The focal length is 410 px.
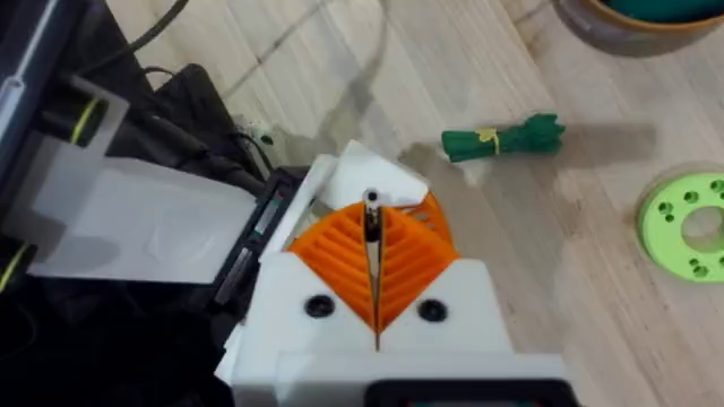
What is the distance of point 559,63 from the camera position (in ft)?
1.16

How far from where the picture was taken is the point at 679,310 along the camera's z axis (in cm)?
35.4

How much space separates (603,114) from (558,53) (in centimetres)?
6.4

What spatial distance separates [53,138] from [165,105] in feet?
1.09

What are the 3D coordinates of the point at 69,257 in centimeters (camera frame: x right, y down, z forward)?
(-12.5, 2.5, 17.3)

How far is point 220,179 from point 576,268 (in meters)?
0.31

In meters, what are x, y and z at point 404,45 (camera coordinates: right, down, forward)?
(0.035, -0.142, 0.387)

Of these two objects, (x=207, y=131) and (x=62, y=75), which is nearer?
(x=62, y=75)

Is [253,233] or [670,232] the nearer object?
[253,233]

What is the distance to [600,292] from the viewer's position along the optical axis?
1.211ft

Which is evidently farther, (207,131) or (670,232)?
(207,131)

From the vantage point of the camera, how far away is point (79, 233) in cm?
17.2

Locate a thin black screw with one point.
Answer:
(372, 222)

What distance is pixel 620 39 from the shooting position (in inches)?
11.92

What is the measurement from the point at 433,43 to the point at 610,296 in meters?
0.28

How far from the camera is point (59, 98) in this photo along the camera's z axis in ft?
0.47

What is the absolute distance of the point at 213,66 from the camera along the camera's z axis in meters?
0.44

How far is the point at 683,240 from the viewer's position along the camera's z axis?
338 millimetres
